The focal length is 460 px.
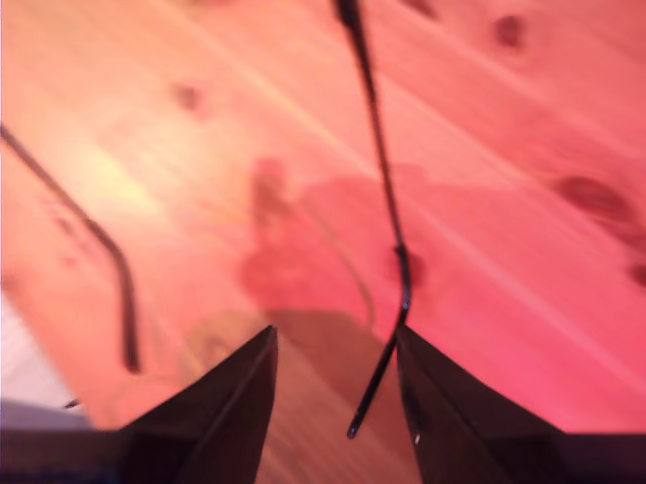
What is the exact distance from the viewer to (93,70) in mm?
280

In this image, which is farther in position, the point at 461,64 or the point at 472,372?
the point at 461,64

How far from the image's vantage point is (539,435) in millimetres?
76

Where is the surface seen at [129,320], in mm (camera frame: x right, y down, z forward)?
(-96, 36, 220)

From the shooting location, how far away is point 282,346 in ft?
0.684

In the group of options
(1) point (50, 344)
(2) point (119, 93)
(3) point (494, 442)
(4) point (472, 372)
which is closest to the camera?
(3) point (494, 442)

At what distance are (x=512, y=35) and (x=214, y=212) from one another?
0.194 meters

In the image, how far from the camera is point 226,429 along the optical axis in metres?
0.088

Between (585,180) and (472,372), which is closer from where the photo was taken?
(472,372)

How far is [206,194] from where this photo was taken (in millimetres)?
241

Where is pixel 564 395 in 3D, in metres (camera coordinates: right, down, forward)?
(0.097, 0.063, 0.190)

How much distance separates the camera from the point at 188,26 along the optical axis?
28.6 centimetres

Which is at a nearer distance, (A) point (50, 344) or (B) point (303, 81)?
(A) point (50, 344)

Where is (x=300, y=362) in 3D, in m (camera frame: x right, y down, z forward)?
(-0.013, 0.053, 0.205)

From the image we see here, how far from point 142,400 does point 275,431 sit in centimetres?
6.2

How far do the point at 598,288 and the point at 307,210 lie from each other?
139mm

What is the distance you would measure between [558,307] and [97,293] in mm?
217

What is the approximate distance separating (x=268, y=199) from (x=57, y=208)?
115 millimetres

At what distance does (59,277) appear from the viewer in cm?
23.1

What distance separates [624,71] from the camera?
0.245 m

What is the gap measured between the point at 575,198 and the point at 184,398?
0.670 ft

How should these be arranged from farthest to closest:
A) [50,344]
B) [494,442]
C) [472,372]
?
[50,344] → [472,372] → [494,442]

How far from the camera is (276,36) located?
27.6cm
